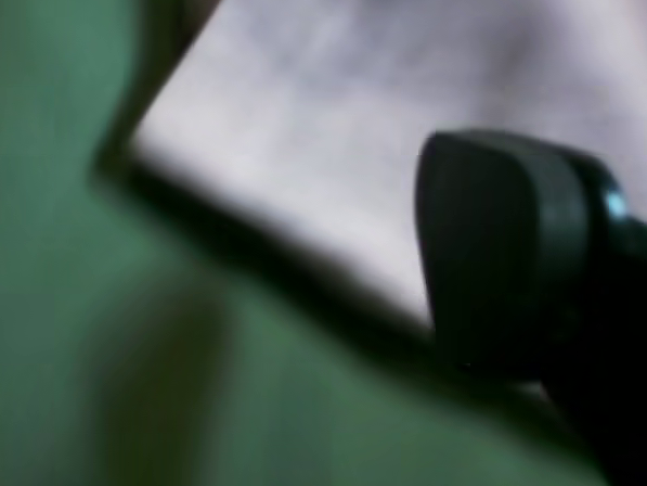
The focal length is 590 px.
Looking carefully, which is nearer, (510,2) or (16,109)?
(16,109)

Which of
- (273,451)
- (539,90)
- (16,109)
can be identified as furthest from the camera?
(539,90)

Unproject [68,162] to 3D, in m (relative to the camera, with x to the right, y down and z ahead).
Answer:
(-0.065, -0.021, 0.142)

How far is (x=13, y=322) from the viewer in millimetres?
136

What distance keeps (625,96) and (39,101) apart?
0.200m

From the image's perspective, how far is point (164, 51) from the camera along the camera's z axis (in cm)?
15.4

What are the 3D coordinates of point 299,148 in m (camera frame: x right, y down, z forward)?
(-0.007, -0.028, 0.173)

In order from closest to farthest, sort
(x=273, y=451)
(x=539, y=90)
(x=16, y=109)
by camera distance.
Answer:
(x=16, y=109) → (x=273, y=451) → (x=539, y=90)

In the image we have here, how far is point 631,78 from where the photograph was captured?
0.758 ft

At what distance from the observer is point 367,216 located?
0.600ft

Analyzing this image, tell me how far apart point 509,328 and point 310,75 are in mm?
116

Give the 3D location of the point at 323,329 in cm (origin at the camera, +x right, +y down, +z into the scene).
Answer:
(-0.1, 2.5, 17.8)

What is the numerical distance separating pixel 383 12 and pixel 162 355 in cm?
12.2

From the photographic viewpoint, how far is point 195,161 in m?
0.158

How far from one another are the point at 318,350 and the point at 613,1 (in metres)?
0.164

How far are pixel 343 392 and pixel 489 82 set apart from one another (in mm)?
110

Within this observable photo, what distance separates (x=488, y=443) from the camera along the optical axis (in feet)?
0.674

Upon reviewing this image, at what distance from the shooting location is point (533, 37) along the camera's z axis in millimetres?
211

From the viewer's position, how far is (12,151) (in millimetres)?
135

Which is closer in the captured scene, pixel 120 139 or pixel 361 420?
pixel 120 139

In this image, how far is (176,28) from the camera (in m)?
0.155

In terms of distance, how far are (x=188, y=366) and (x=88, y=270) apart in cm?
3.8

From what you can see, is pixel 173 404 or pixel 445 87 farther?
pixel 445 87
